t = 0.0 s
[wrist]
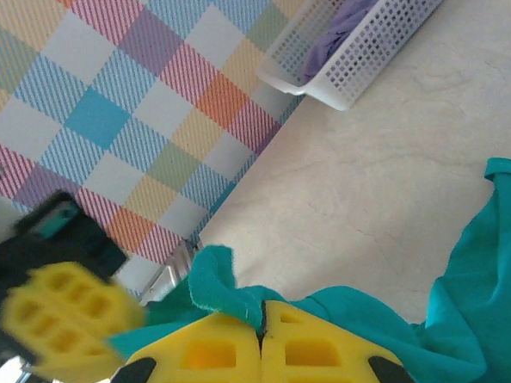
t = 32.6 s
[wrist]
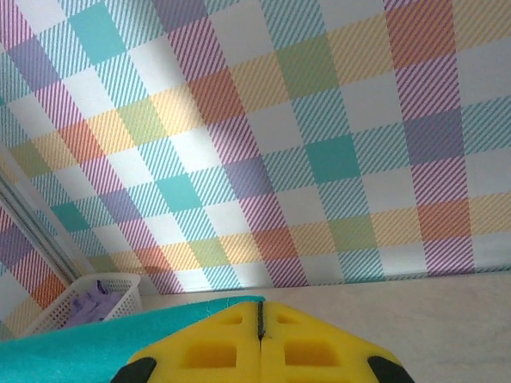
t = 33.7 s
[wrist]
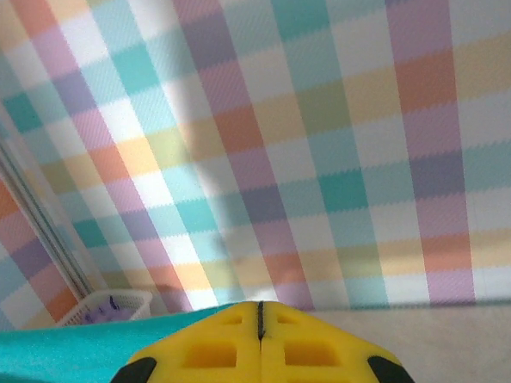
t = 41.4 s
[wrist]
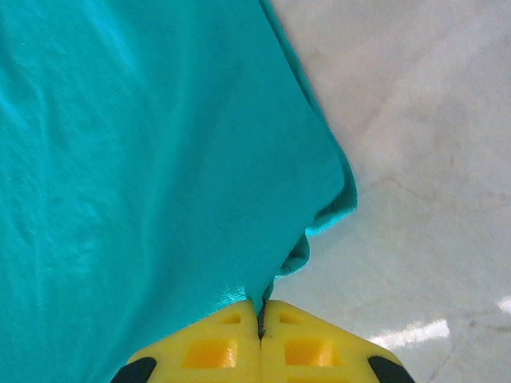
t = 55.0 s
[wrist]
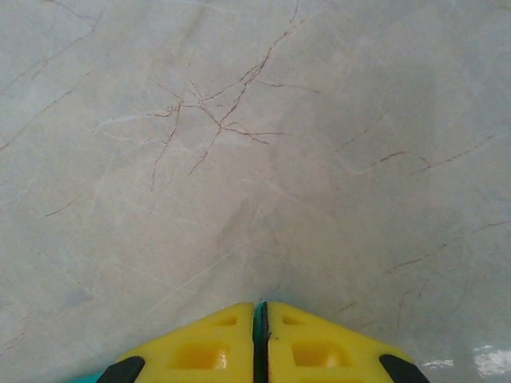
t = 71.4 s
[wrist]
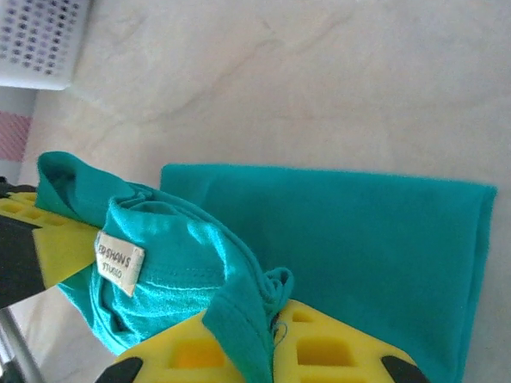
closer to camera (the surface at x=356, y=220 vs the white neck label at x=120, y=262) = white neck label at x=120, y=262
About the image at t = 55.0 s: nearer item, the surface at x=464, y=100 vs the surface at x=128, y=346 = surface at x=464, y=100
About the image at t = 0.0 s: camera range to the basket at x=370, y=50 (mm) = 515
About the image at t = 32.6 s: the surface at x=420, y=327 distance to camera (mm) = 608
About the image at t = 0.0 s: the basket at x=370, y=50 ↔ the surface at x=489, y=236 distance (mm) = 337
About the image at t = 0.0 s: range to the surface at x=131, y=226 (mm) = 734
